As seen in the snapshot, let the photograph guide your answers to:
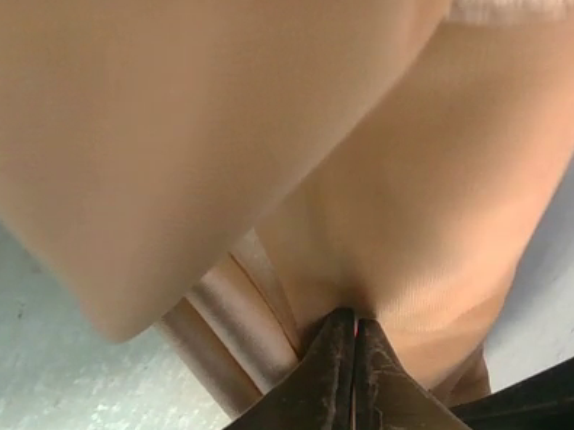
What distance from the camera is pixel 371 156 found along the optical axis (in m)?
0.112

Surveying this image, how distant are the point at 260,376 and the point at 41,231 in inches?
2.35

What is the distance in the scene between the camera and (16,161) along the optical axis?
80mm

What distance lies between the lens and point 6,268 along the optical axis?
0.308 feet

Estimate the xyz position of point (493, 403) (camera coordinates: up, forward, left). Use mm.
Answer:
(-58, 182, -63)

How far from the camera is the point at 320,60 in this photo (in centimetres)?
7.9

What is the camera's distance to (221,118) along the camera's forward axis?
0.268 ft

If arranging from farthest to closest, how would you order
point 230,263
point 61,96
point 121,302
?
point 230,263
point 121,302
point 61,96

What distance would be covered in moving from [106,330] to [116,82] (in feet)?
0.149

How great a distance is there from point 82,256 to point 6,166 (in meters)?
0.017

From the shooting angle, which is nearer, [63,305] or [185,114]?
[185,114]

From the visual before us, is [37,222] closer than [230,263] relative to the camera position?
Yes

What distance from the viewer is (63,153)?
0.081 m

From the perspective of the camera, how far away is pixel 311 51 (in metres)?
0.078

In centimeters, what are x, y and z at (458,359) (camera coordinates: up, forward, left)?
(-4.3, 18.1, -5.2)

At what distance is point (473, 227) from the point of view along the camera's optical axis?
0.411 ft

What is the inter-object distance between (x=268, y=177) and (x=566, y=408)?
134 millimetres

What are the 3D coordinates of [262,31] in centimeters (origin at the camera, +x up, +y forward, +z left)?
(2.1, 7.5, 0.3)

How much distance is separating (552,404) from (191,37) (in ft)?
0.505

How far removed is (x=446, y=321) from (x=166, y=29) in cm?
10.9

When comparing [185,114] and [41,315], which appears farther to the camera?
[41,315]

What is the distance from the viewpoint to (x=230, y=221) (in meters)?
0.094

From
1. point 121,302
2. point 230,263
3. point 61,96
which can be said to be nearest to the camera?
point 61,96
